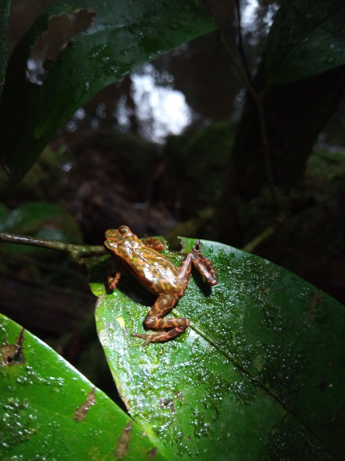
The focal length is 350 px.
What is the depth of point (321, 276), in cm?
12.9
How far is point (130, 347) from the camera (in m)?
0.10
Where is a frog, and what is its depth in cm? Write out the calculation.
Position in the image: (156, 278)
Endpoints: (120, 226), (189, 325)
Size in the image = sqrt((189 - 120)**2 + (325 - 226)**2) = 121 px
Physical size ~ 3.8 cm
Distance = focal length * physical size / size in the image = 350 * 3.8 / 121 = 11.0 cm
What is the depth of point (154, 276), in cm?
10.9
